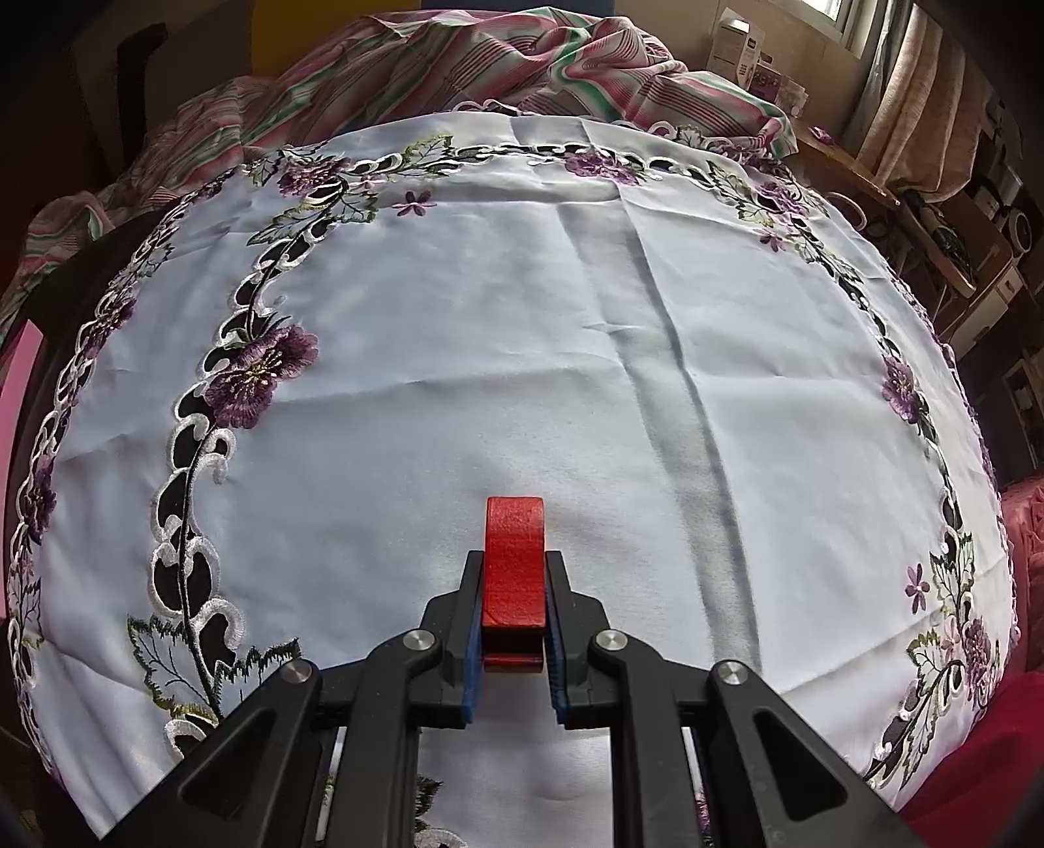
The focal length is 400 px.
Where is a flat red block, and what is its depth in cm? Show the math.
Location: (513, 575)
Endpoints: (482, 583), (545, 584)
Size in pixels = sqrt((545 - 482)^2 + (584 - 583)^2) = 63 px
Physical size ≈ 1.6 cm
Depth = focal length * physical size / size in pixels = 400 * 1.6 / 63 = 10.2 cm
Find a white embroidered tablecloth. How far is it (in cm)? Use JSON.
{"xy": [522, 364], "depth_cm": 16.5}
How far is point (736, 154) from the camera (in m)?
0.29
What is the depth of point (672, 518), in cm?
13.8
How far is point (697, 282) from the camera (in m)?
0.20
